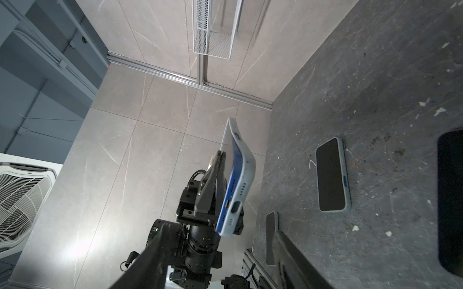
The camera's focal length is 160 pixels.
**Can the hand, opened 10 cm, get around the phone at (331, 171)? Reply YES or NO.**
YES.

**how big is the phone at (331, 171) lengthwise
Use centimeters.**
I'd say 14.8 cm.

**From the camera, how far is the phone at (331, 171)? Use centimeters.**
The camera is 35.2 cm from the phone at (331, 171).

